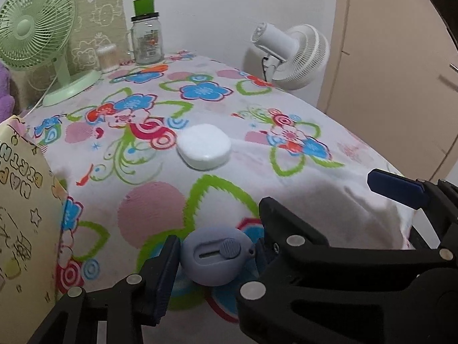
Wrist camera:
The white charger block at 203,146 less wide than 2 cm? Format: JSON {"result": false}
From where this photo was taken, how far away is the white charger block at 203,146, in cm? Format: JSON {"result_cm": 17.8}
